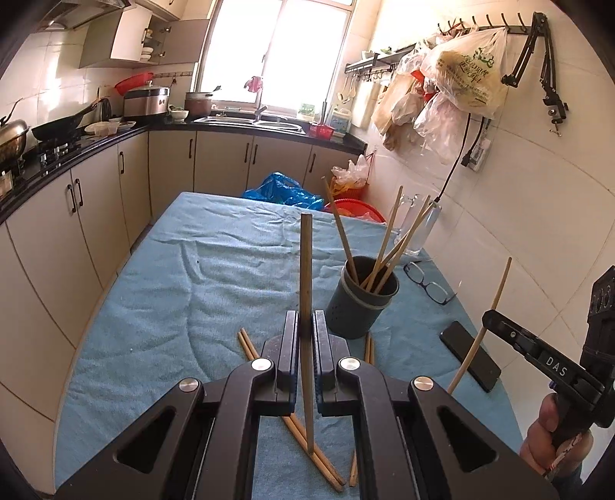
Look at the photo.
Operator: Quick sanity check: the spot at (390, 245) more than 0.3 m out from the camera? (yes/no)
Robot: yes
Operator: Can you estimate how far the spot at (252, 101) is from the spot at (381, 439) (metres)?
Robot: approx. 2.124 m
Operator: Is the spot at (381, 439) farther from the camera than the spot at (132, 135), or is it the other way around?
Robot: the spot at (132, 135)
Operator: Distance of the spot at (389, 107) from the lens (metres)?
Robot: approx. 0.951 m
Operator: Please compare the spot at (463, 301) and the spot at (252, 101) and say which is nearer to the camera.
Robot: the spot at (463, 301)
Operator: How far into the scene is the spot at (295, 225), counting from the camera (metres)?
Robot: approx. 0.560 m
